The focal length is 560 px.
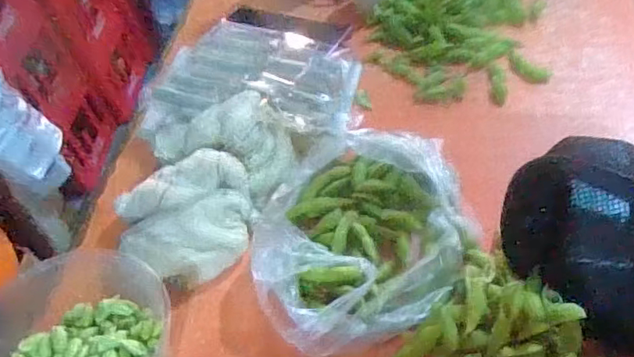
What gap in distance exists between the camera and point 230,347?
442mm

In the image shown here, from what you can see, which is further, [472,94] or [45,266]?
[45,266]

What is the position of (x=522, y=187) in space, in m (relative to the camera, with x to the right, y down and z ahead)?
(0.159, 0.007, 0.418)

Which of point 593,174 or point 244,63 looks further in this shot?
point 244,63

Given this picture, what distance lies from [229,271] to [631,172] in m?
0.326

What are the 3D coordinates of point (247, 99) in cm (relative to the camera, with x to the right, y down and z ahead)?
(-6.4, -7.3, 54.7)

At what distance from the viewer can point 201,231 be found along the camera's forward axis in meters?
0.472

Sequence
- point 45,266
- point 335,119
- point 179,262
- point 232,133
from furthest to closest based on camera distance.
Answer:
point 45,266 > point 335,119 > point 232,133 > point 179,262

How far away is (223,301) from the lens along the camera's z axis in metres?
0.468

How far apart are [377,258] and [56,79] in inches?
54.17

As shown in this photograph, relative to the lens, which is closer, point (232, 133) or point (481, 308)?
point (481, 308)

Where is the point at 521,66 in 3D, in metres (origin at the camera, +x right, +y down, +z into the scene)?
(0.226, -0.123, 0.608)

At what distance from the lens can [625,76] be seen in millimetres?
579

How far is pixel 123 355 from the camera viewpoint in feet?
1.326

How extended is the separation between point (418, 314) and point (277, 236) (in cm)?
12.7

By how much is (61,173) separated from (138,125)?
76.8 cm

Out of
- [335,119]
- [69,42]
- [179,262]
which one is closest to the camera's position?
[179,262]

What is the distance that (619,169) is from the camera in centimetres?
38.8

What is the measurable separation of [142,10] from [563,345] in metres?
1.851

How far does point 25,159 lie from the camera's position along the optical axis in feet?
3.945

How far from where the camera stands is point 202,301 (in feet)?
1.544

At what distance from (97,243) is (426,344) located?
32.3 centimetres

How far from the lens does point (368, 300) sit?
16.69 inches
